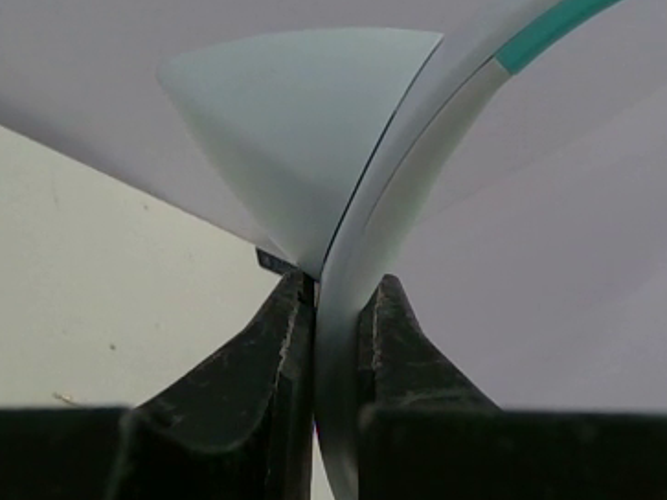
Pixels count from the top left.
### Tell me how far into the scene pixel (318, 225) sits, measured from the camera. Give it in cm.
12.1 centimetres

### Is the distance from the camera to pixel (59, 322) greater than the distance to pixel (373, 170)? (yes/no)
yes

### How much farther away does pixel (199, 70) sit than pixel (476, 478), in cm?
9.2 centimetres

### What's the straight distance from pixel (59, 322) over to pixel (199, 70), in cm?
60.8 centimetres

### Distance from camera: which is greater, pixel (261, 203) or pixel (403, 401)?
pixel (261, 203)

